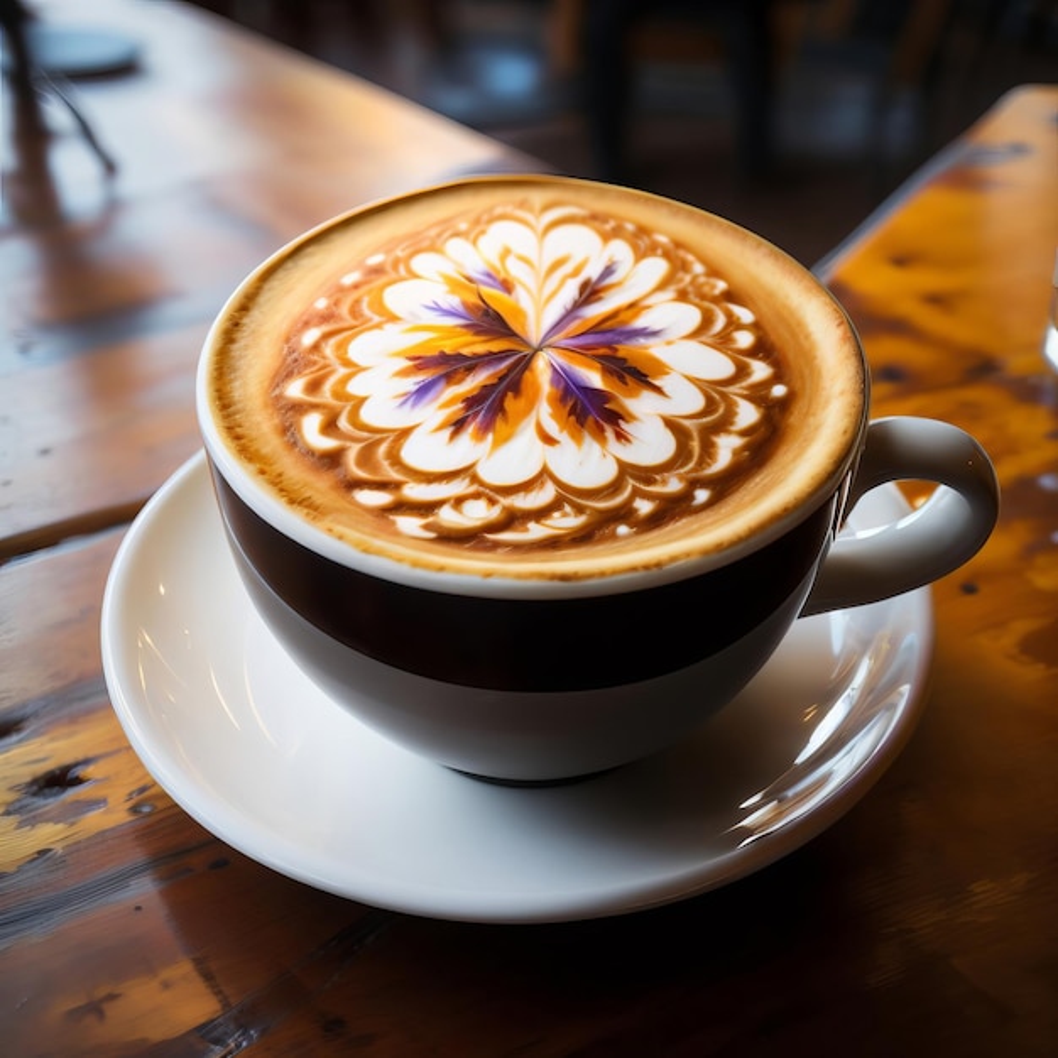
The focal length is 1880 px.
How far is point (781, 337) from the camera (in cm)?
35.2
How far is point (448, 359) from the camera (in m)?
0.337
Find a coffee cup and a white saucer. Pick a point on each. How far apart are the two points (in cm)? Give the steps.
Coffee cup: at (555, 467), depth ≈ 31.8 cm
White saucer: at (460, 820), depth ≈ 32.9 cm
Gap in the image plane ≈ 6.4 cm
Depth gap = 32.9 - 31.8 = 1.1 cm
Total distance = sqrt(gap in the image plane^2 + depth gap^2) = sqrt(6.4^2 + 1.1^2) = 6.5 cm
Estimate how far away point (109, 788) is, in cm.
34.7
